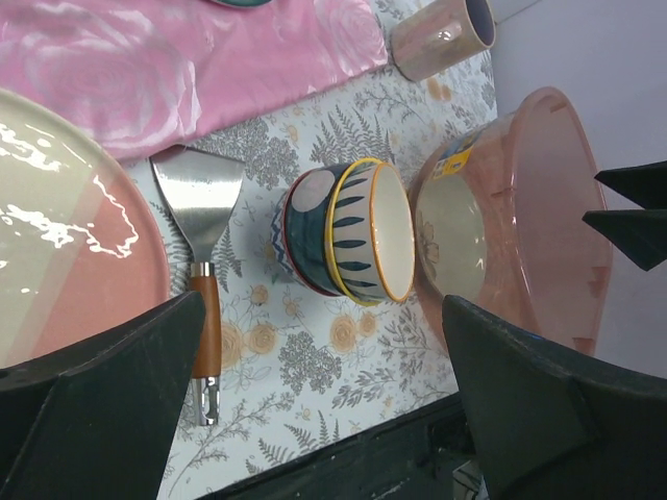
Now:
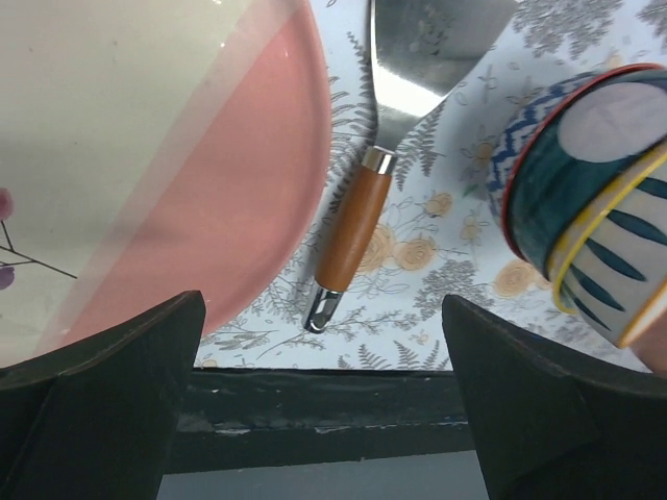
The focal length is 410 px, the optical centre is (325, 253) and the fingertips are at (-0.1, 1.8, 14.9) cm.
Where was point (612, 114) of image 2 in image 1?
[310, 186]
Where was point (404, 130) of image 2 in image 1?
[211, 250]
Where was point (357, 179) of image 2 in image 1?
[193, 287]
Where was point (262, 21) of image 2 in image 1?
[98, 184]
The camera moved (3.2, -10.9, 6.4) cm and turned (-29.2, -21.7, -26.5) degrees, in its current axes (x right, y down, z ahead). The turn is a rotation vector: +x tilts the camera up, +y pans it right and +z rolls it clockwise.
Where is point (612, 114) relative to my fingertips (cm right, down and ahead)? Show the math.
Same point in image 1: (310, 186)
Lens distortion: small
Without the rotation = (310, 186) rotated by (29.2, 21.7, 26.5) degrees = (593, -40)
Disparity in y = -40 - 114 = -154 px
Pixels from centre = -40 - 253 = -293 px
Depth = (focal length * move down - pixels from centre * move ahead) / disparity = (410 * (-10.9) - (-293) * 6.4) / (-154) = (-4469 - (-1875.2)) / (-154) = -2593.8 / (-154) = 16.8 cm
Right of the camera ≈ 11.9 cm
Down from the camera ≈ -5.8 cm
From the fingertips = (right, down, depth) - fingertips = (11.9, -5.8, 16.8) - (-0.1, 1.8, 14.9) = (12.0, -7.6, 1.9) cm
Between the fingers? no
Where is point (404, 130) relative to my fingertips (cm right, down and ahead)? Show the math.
Same point in image 1: (211, 250)
Lens distortion: small
Without the rotation = (211, 250) rotated by (29.2, 21.7, 26.5) degrees = (431, 6)
Disparity in y = 6 - 130 = -124 px
Pixels from centre = 6 - 253 = -247 px
Depth = (focal length * move down - pixels from centre * move ahead) / disparity = (410 * (-10.9) - (-247) * 6.4) / (-124) = (-4469 - (-1580.8)) / (-124) = -2888.2 / (-124) = 23.3 cm
Right of the camera = (x - centre x) * depth / focal length = (404 - 325) * 23.3 / 410 = 4.5 cm
Down from the camera = (y - centre y) * depth / focal length = (130 - 253) * 23.3 / 410 = -7.0 cm
From the fingertips = (right, down, depth) - fingertips = (4.5, -7.0, 23.3) - (-0.1, 1.8, 14.9) = (4.6, -8.8, 8.4) cm
Between the fingers? no
